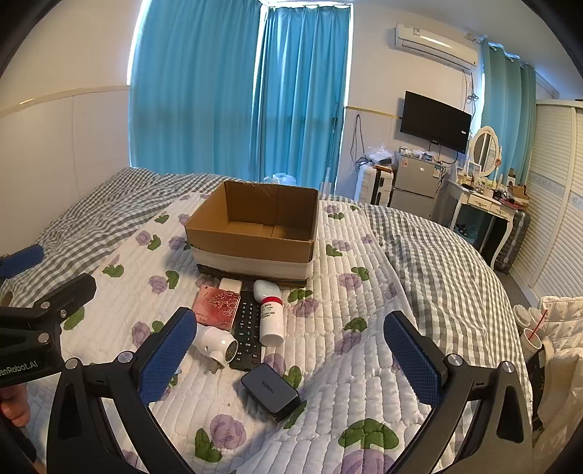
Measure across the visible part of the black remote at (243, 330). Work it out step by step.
True span ~ 4.1 cm
Edges: (232, 329), (259, 332)
Apparent span = sqrt((259 - 232)**2 + (332 - 329)**2) = 27 px
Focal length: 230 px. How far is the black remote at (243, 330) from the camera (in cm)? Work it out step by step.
Distance from the camera = focal length * true span / apparent span = 230 * 4.1 / 27 = 34.9 cm
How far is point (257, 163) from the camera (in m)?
2.38
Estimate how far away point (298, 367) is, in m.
0.28
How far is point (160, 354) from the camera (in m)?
0.07
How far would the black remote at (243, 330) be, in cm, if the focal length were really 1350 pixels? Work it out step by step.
Distance from the camera = focal length * true span / apparent span = 1350 * 4.1 / 27 = 205.0 cm
